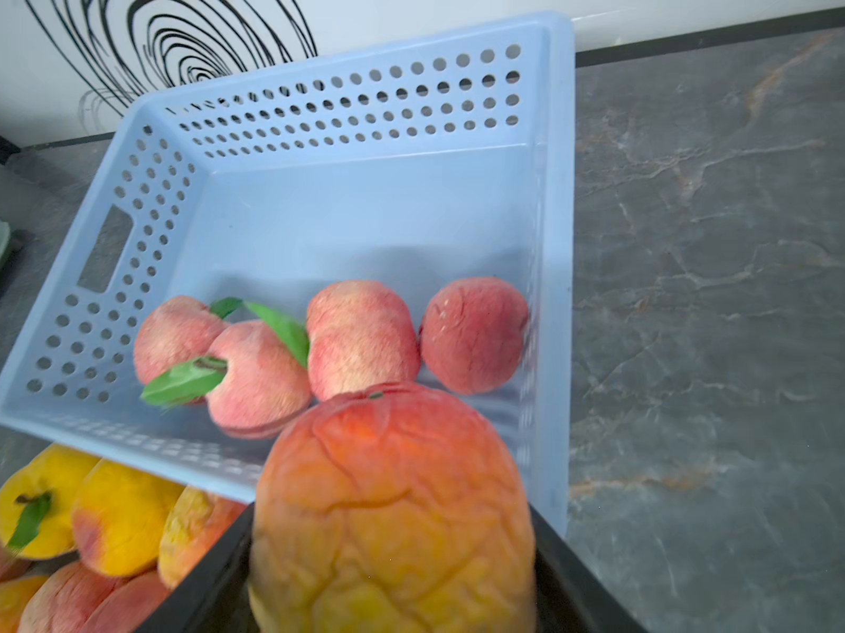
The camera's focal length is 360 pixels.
the leaf at column 190, row 379 span across:
2.1 centimetres
deeper object, the leaf at column 190, row 379 vs the pale blue perforated basket:
the pale blue perforated basket
nearest pick (the orange-red peach at column 363, row 352, the orange peach at column 394, row 530):
the orange peach
